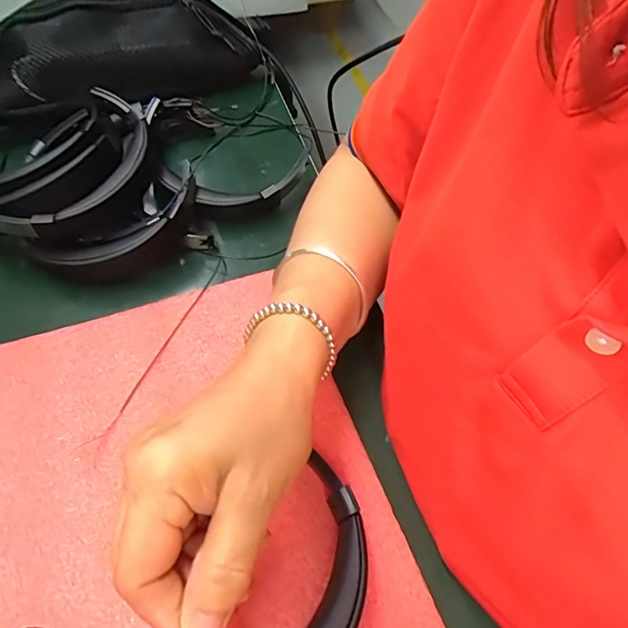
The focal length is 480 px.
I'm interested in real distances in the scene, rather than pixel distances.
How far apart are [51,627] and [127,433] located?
10.2cm

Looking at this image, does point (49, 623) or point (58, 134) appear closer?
point (49, 623)

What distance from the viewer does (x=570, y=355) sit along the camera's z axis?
0.623 ft

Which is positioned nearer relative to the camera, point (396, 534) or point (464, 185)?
point (464, 185)

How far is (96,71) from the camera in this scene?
40.2 centimetres

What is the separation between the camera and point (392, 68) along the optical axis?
28.3cm

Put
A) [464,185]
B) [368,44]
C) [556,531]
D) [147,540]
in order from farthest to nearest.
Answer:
[368,44] → [464,185] → [556,531] → [147,540]

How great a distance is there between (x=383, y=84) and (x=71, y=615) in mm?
342

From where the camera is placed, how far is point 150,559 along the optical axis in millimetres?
168

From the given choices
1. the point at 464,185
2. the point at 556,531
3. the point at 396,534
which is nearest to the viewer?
the point at 556,531

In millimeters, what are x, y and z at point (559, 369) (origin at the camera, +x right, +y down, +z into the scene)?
(99, 22, 194)

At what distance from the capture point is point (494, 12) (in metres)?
0.201

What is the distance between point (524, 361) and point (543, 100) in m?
0.106

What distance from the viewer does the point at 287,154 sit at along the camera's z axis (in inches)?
18.62

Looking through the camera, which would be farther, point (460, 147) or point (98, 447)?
point (98, 447)

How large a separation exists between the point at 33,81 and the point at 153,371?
0.264 metres

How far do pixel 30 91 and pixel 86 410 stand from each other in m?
0.272

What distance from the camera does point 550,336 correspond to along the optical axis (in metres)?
0.195

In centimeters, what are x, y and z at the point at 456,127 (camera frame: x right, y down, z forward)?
(6.9, -9.1, 23.1)

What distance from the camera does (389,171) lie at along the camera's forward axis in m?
0.296

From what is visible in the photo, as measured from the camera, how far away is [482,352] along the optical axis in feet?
0.734

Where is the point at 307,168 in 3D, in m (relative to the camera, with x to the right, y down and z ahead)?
(-0.006, -0.131, 0.429)
